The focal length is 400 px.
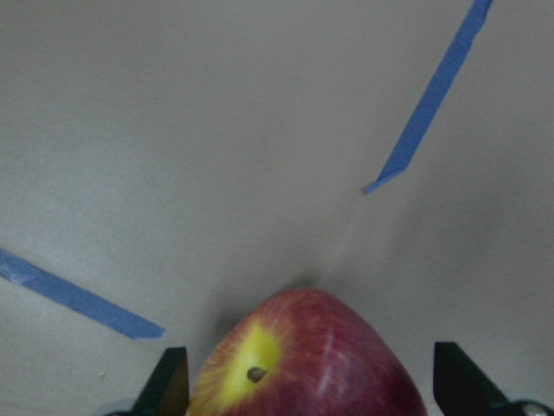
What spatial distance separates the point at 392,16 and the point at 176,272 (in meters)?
0.151

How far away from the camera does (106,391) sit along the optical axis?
171 mm

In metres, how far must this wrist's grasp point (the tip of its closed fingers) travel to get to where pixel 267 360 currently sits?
0.026

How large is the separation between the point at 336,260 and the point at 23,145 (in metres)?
0.142

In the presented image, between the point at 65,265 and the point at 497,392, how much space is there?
16.3 cm

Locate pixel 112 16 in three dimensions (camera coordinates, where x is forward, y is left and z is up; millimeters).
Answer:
(169, 70, 81)

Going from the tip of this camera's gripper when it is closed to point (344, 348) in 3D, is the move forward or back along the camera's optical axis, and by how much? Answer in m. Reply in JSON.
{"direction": "back", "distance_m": 0.021}

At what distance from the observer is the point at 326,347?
138mm

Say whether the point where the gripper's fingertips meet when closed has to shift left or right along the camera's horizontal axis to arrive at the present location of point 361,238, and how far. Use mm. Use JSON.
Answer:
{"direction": "right", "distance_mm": 26}

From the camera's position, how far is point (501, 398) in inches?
4.35

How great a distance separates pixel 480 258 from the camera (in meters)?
0.191

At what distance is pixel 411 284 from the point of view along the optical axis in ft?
0.612

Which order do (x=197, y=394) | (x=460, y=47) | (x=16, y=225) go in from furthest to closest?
(x=460, y=47) > (x=16, y=225) > (x=197, y=394)

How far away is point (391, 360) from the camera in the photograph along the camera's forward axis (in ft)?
0.490

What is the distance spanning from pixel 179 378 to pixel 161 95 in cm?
11.3

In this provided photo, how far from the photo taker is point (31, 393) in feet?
0.549

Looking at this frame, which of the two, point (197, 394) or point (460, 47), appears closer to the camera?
point (197, 394)

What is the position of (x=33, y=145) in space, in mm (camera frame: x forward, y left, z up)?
(167, 102, 26)

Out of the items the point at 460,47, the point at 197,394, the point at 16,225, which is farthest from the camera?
the point at 460,47

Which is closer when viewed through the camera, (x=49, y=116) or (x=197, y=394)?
(x=197, y=394)

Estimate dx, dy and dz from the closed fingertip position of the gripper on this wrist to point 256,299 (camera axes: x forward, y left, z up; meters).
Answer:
(0.018, 0.022, 0.017)

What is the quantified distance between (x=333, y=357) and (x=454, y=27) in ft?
0.518

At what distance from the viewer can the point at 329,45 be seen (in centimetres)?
18.0

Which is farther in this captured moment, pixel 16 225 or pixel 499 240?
pixel 499 240

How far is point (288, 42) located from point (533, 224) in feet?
0.474

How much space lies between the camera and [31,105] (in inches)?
6.55

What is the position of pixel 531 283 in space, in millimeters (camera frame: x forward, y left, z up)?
(194, -122, -37)
